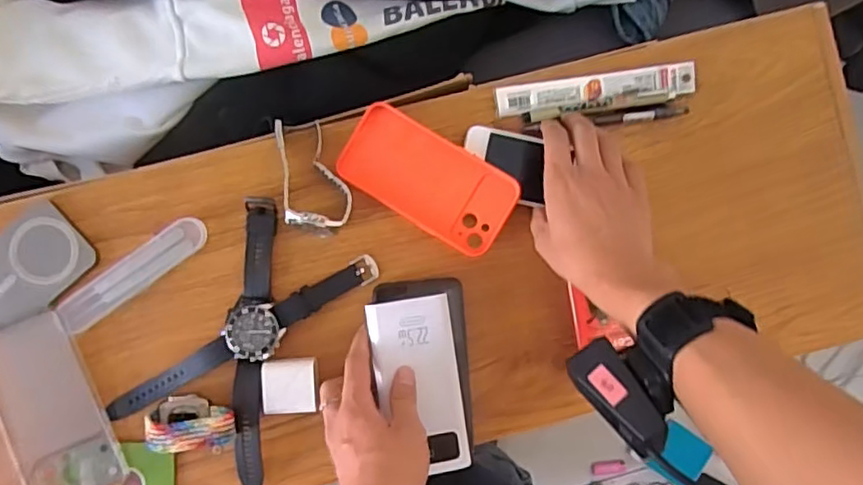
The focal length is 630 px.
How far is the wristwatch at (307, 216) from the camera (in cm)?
51.6
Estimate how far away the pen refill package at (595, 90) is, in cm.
55.1
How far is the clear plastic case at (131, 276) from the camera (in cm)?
51.2
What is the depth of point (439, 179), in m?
0.52
